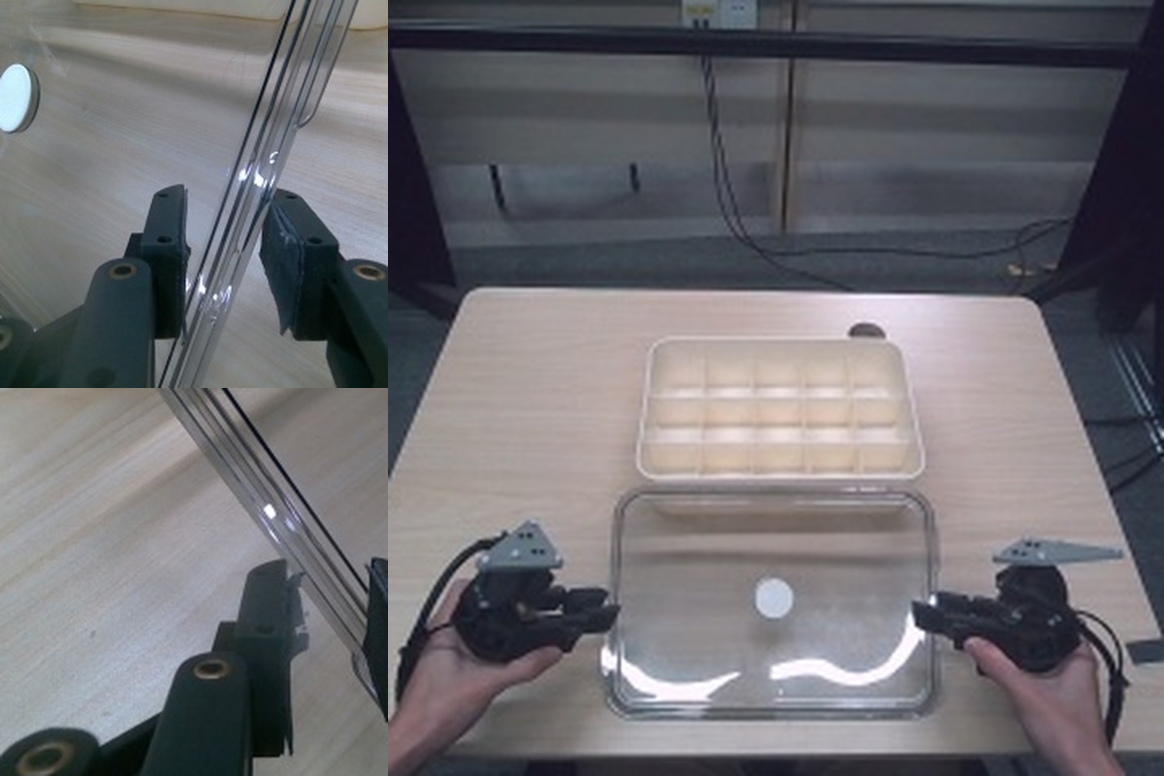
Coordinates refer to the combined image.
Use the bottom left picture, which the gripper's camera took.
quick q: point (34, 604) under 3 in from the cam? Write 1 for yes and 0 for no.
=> 0
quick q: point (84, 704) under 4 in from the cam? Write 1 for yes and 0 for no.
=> 0
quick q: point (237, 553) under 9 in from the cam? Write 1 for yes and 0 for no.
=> 1
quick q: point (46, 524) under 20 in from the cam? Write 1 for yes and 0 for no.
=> 1
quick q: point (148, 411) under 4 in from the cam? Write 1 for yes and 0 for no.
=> 0
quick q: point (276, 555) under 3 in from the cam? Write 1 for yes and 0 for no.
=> 0
